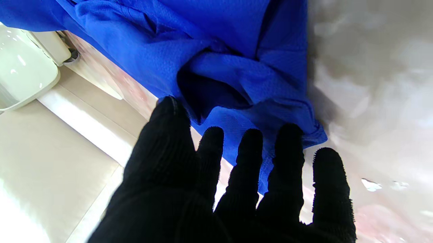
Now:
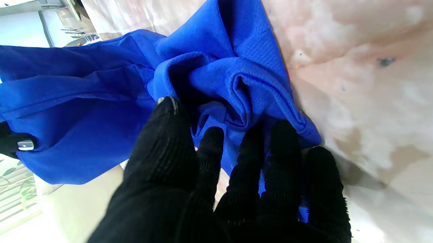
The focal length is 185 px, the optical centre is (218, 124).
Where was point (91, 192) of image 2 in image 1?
[19, 134]
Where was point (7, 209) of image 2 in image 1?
out of view
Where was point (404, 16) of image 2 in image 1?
out of view
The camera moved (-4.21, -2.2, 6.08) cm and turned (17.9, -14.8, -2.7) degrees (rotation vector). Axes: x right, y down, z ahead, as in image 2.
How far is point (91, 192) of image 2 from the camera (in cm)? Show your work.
Match in image 1: (19, 134)
Lens distortion: too large to triangulate
Depth ≈ 54.1 cm
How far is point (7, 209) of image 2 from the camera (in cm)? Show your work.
Match in image 1: out of view, so can't triangulate
Depth ≈ 47.7 cm
